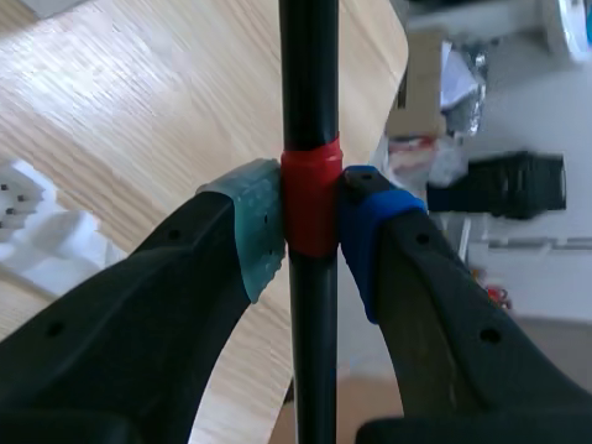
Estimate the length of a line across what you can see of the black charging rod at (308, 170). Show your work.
Actual span ≈ 1.3 cm
Endpoints: (282, 170), (340, 170)
Span in the image = 340 - 282 = 58 px
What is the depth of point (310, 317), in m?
0.122
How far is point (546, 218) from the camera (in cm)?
235.2
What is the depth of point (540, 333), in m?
2.821
